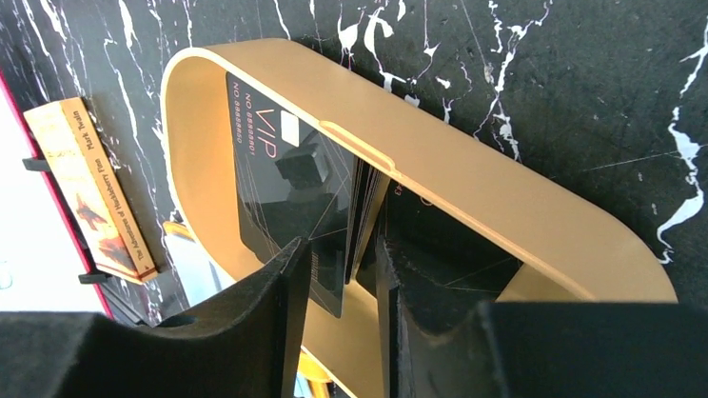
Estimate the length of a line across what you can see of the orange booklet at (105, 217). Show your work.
True size ≈ 17.3 cm
Edges: (50, 103), (137, 282)
Size in the image = √((137 − 50)² + (282 − 103)²) = 199 px
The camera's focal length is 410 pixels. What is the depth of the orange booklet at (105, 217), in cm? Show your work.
Distance from the camera = focal length × true size / size in the image = 410 × 17.3 / 199 = 35.6 cm
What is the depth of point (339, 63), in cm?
15.4
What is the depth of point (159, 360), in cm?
4.4
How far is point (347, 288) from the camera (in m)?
0.188
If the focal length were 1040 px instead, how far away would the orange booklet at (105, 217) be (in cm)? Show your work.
Distance from the camera = focal length × true size / size in the image = 1040 × 17.3 / 199 = 90.4 cm
